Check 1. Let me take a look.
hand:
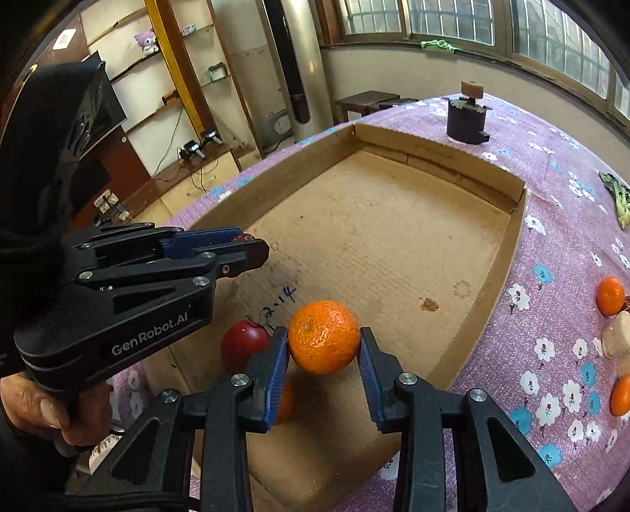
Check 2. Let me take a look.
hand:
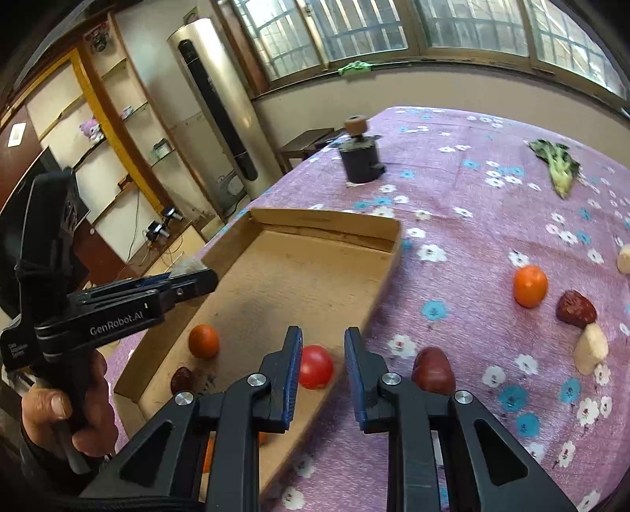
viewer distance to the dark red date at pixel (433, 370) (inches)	4.8
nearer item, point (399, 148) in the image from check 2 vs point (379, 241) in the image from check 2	point (379, 241) in the image from check 2
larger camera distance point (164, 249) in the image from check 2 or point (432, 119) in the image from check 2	point (164, 249) in the image from check 2
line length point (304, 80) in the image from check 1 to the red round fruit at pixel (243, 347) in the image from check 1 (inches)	73.4
